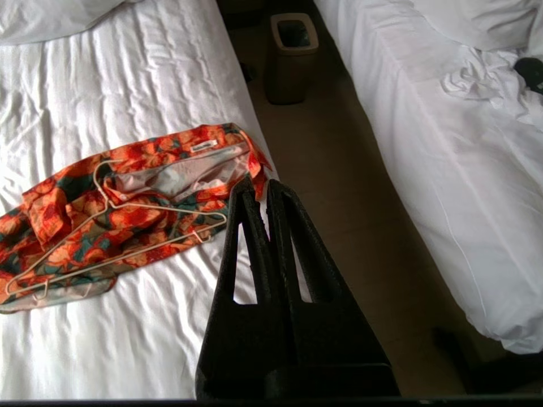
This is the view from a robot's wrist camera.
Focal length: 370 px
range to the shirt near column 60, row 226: 0.631 metres
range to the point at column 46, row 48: 0.889 metres
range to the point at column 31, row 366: 0.563 metres
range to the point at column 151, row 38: 0.937 metres
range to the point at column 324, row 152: 1.585 metres
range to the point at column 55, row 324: 0.597 metres
